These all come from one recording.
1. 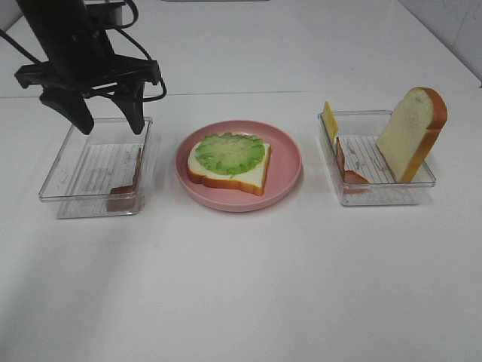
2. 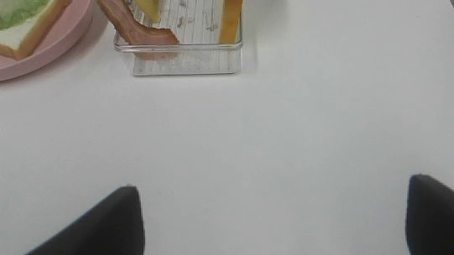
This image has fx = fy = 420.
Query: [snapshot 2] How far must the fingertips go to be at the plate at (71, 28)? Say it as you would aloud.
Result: Forty-three centimetres.
